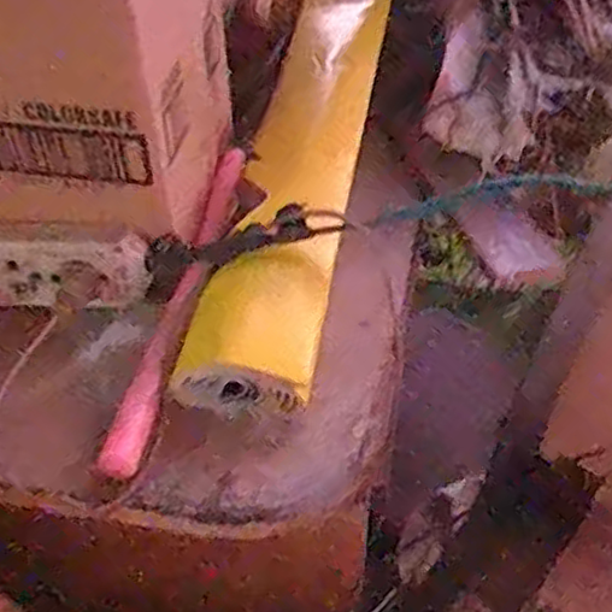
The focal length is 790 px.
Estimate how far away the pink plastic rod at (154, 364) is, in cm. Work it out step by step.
Edge pixels: (244, 149), (111, 478)
True size ≈ 21.9 cm
Size in the image = √((244 − 111)² + (478 − 149)²) = 355 px
Depth = focal length × true size ÷ size in the image = 790 × 21.9 ÷ 355 = 48.7 cm
